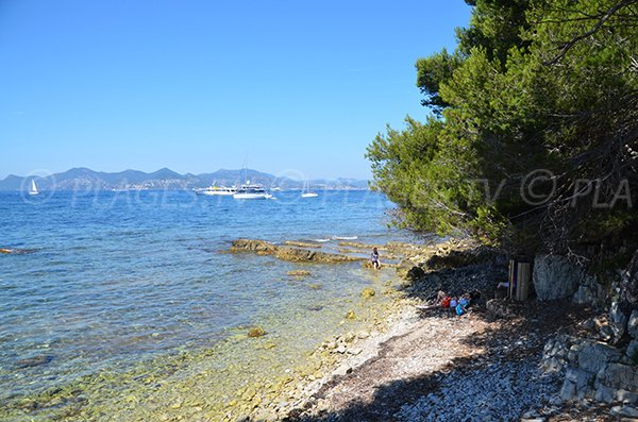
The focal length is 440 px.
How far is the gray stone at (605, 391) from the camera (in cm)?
648.8
